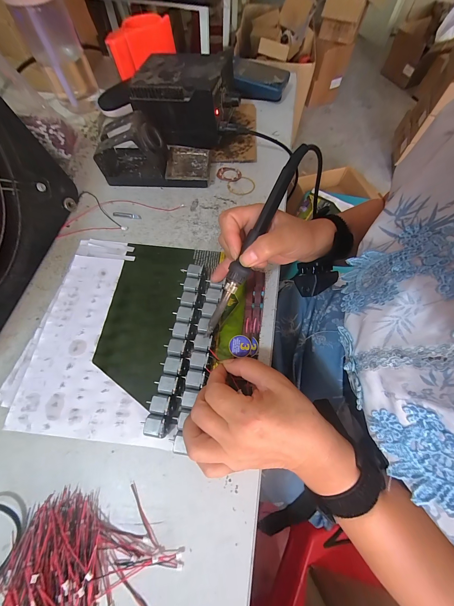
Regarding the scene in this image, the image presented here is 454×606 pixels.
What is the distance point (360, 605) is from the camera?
35.0 centimetres

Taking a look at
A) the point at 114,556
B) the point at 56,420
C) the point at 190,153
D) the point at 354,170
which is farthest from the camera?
the point at 354,170

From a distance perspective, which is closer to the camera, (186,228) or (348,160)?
(186,228)

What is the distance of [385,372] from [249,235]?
0.17 m

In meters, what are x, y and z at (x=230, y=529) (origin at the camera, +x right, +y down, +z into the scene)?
(0.003, 0.202, 0.214)

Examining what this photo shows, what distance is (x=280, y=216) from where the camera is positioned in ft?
0.79

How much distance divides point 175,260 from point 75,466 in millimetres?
249

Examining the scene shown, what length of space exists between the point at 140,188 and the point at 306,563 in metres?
0.73

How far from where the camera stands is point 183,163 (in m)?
0.39

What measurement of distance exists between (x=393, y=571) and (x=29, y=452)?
333mm

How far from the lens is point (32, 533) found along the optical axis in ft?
0.68

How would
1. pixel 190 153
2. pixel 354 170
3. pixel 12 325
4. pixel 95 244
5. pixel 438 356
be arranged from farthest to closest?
pixel 354 170, pixel 190 153, pixel 95 244, pixel 12 325, pixel 438 356

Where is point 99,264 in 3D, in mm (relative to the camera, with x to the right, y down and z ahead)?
(-169, -51, 319)

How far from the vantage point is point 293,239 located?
0.749 feet

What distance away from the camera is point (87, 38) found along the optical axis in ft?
1.66

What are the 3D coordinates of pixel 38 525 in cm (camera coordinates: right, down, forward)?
(-16.5, 19.5, 21.0)

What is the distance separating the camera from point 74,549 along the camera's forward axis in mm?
200

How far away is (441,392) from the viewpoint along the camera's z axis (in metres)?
0.16

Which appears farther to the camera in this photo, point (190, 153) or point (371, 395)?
point (190, 153)

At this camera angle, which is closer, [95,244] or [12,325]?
[12,325]

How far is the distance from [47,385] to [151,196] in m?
0.29

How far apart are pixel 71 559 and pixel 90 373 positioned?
0.15 meters

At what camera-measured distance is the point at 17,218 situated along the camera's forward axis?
288mm
